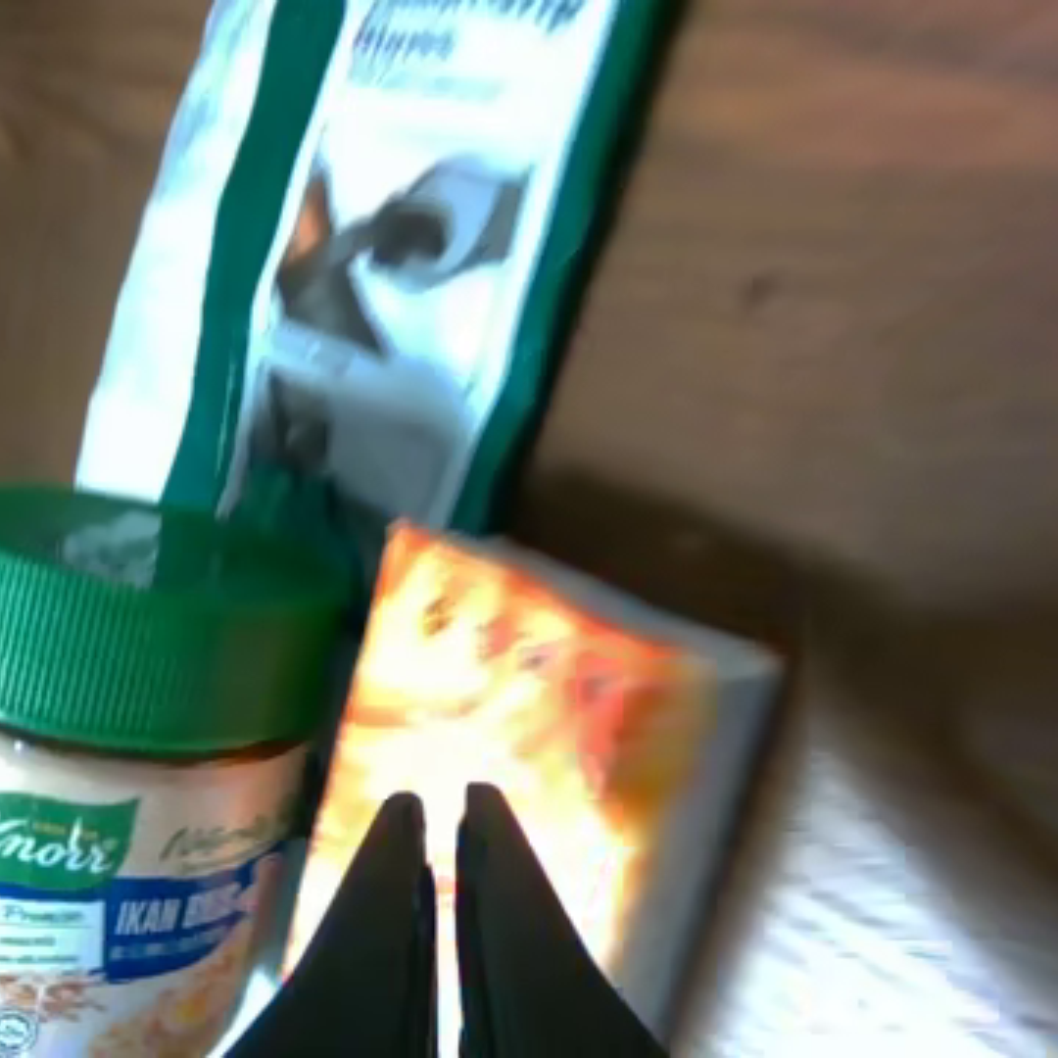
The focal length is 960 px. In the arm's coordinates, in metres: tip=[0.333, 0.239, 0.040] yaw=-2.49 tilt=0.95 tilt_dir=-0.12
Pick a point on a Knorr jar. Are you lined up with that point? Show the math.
Knorr jar: pixel (104, 706)
Going straight down, the gripper lands at: (562, 849)
Error right in the picture ≈ -0.051 m
Error up in the picture ≈ 0.017 m
Picture right, in the arm's axes = (cos(yaw), sin(yaw)) = (cos(-2.49), sin(-2.49)) = (-0.795, -0.606)
Picture up, in the arm's axes = (-sin(yaw), cos(yaw)) = (0.606, -0.795)
Move = error right × picture right + error up × picture up = -0.051 × (-0.795, -0.606) + 0.017 × (0.606, -0.795) = (0.051, 0.017) m
New position = tip + move = (0.333, 0.239) + (0.051, 0.017) = (0.384, 0.256) m
Distance to move = √(0.051² + 0.017²) = 0.054 m
Lined up (within 0.02 m)? 0.054 ≥ 0.02, so no
